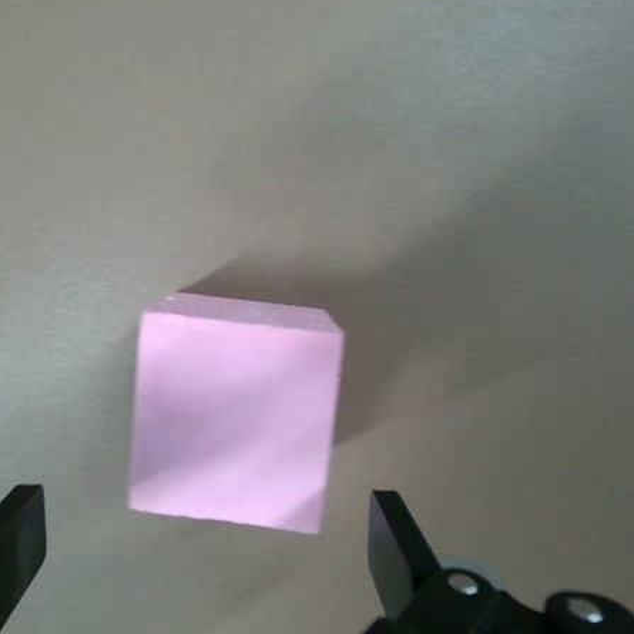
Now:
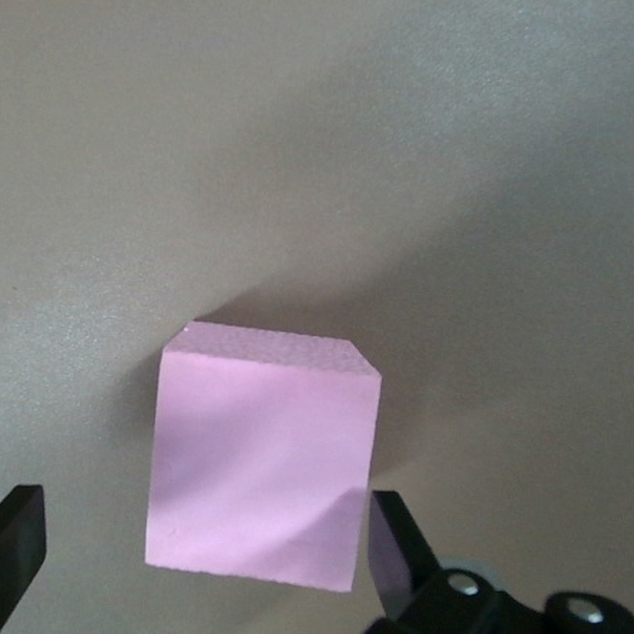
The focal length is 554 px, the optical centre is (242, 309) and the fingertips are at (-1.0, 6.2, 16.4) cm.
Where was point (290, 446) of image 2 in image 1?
[260, 399]
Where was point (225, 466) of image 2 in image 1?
[201, 417]
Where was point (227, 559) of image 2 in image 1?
[204, 504]
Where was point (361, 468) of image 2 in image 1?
[325, 419]
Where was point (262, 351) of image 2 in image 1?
[237, 314]
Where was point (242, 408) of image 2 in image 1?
[216, 363]
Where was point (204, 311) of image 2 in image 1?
[188, 283]
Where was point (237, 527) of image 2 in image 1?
[212, 475]
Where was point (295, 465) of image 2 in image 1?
[265, 416]
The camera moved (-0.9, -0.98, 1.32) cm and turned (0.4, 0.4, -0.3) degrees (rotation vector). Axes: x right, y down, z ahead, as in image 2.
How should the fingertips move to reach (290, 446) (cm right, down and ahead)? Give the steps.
Match in image 1: (260, 399)
Lens distortion: small
Corrected for the turn = (260, 399) rotated by (-0.4, -0.4, 0.3) degrees = (256, 403)
Parallax in y = 403 - 446 = -43 px
Pixels from centre = 403 - 309 = 94 px
Depth = (focal length · move down - pixels from centre · move ahead) / parallax = (554 · (-0.98) - 94 · 1.32) / (-43) = (-542.92 - 124.08) / (-43) = -667 / (-43) = 15.5 cm
Right of the camera = (x - centre x) · depth / focal length = (290 - 242) · 15.5 / 554 = 1.3 cm
Down from the camera = (y - centre y) · depth / focal length = (446 - 309) · 15.5 / 554 = 3.8 cm
Offset = (right, down, depth) - fingertips = (1.3, 3.8, 15.5) - (-1.0, 6.2, 16.4) = (2.3, -2.4, -0.9) cm
If I closed now, would that point be between the fingertips? no
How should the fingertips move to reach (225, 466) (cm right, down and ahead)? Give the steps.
Match in image 1: (201, 417)
Lens distortion: small
Corrected for the turn = (201, 417) rotated by (-0.4, -0.4, 0.3) degrees = (196, 421)
Parallax in y = 421 - 466 = -45 px
Pixels from centre = 421 - 309 = 112 px
Depth = (focal length · move down - pixels from centre · move ahead) / parallax = (554 · (-0.98) - 112 · 1.32) / (-45) = (-542.92 - 147.84) / (-45) = -690.76 / (-45) = 15.4 cm
Right of the camera = (x - centre x) · depth / focal length = (225 - 242) · 15.4 / 554 = -0.5 cm
Down from the camera = (y - centre y) · depth / focal length = (466 - 309) · 15.4 / 554 = 4.4 cm
Offset = (right, down, depth) - fingertips = (-0.5, 4.4, 15.4) - (-1.0, 6.2, 16.4) = (0.5, -1.8, -1.0) cm
If I closed now, would that point be between the fingertips? no
